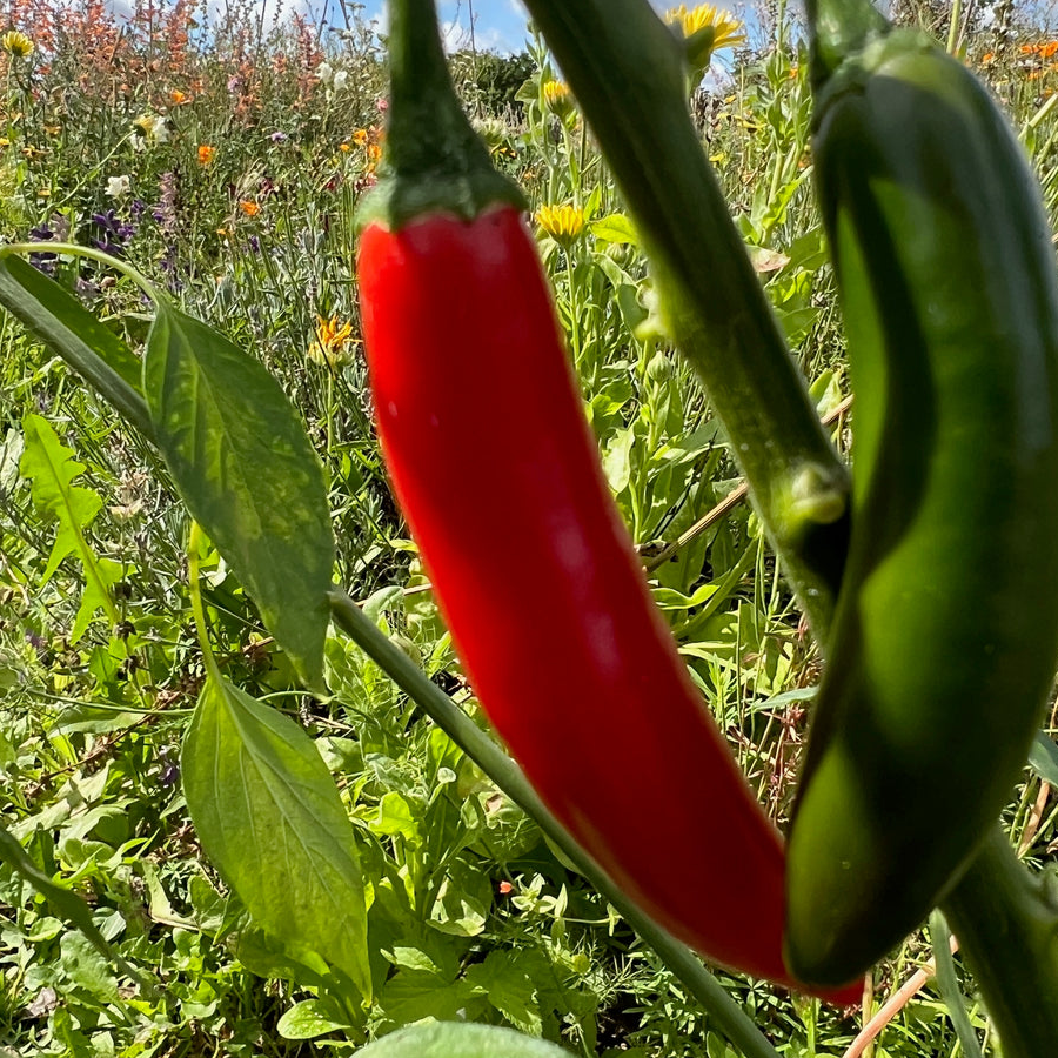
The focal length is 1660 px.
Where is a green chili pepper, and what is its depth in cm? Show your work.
Pixel: (930, 501)
Opposite edges: (896, 942), (958, 66)
Apparent size = √((958 - 896)² + (942 - 66)²) = 878 px
Actual size ≈ 7.4 cm
Distance = focal length · actual size / apparent size = 1660 · 7.4 / 878 = 14.0 cm
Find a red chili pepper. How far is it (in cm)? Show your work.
Pixel: (558, 586)
Opposite edges: (386, 227), (744, 971)
Apparent size = √((744 - 386)² + (971 - 227)²) = 826 px
Actual size ≈ 8.4 cm
Distance = focal length · actual size / apparent size = 1660 · 8.4 / 826 = 16.9 cm
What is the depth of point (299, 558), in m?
0.175
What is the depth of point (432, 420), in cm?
16.3
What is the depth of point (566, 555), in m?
0.166
